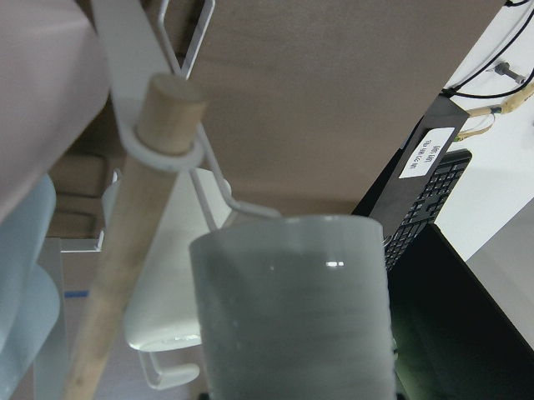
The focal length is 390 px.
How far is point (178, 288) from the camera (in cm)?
18.1
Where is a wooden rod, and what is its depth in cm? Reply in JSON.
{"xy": [175, 106], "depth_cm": 8.3}
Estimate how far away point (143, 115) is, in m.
0.087
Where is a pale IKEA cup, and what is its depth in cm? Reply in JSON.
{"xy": [292, 289], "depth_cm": 11.3}
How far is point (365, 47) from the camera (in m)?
0.308
